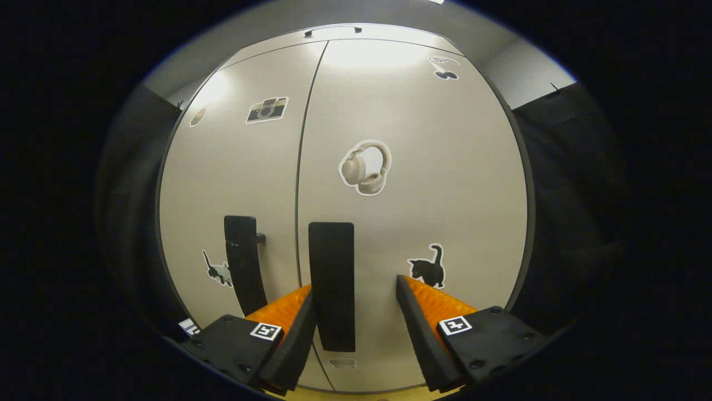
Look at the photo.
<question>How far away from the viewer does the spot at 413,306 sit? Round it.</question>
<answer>0.09 m.</answer>
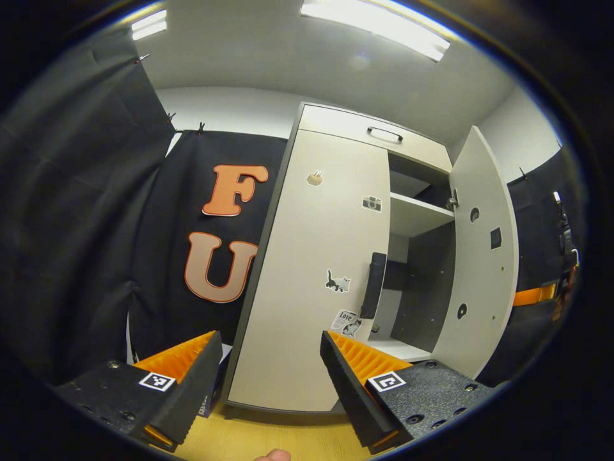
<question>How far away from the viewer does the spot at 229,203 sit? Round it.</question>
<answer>0.84 m.</answer>
